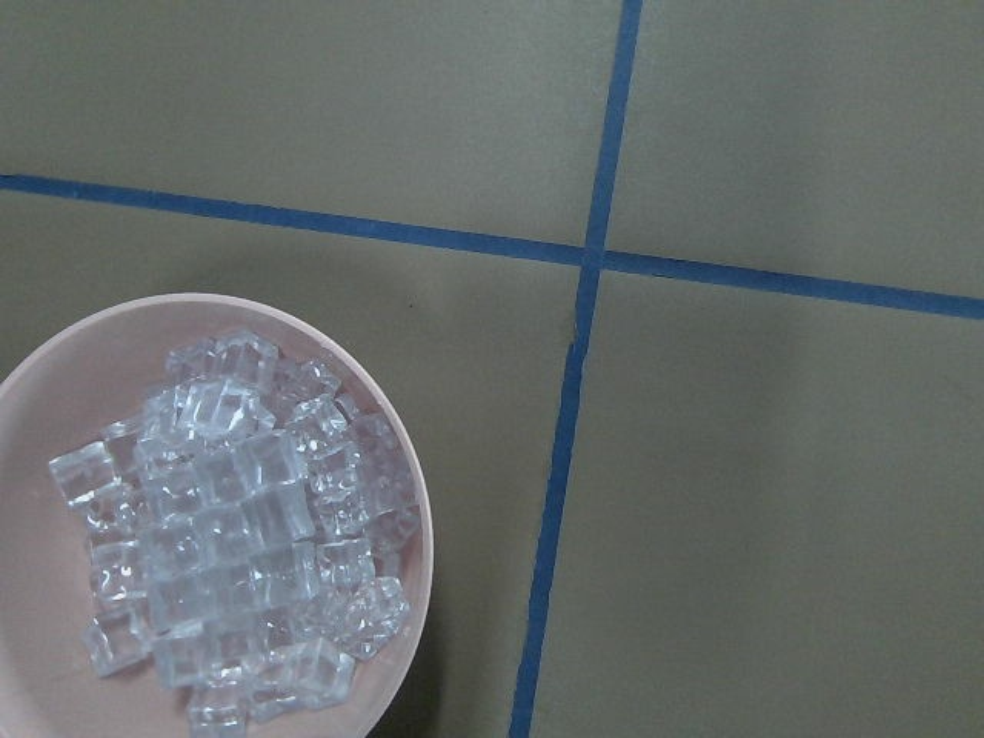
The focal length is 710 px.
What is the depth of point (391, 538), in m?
0.312
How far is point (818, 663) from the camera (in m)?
0.342
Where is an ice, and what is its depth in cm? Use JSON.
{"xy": [83, 469], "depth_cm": 33.1}
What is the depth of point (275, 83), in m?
0.395
